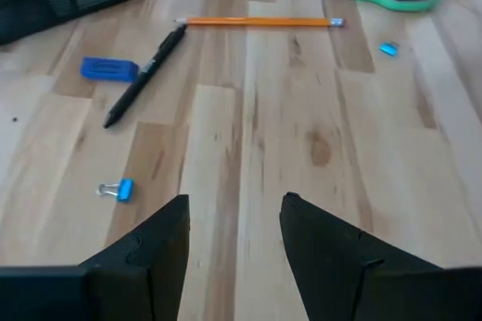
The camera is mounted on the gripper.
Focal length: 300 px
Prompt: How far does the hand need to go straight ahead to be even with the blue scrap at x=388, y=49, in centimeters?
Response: 23.5

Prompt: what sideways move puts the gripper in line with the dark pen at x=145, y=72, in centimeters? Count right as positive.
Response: -7.1

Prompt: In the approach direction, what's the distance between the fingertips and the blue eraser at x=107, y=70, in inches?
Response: 7.0

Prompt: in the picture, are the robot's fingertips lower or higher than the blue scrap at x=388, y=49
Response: lower

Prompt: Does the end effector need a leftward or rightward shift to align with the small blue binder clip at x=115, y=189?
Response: left

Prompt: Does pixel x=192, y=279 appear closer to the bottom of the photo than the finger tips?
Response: yes

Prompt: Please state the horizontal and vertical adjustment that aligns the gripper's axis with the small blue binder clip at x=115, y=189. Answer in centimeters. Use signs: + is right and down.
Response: [-8.0, 3.9]

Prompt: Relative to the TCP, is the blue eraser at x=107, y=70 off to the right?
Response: no

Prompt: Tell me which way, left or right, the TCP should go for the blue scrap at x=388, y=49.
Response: right

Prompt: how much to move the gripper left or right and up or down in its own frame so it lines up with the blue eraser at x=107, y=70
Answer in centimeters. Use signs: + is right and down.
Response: [-10.3, -3.7]

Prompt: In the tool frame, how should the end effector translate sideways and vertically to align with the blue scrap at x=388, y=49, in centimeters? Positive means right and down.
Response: [17.3, -5.5]

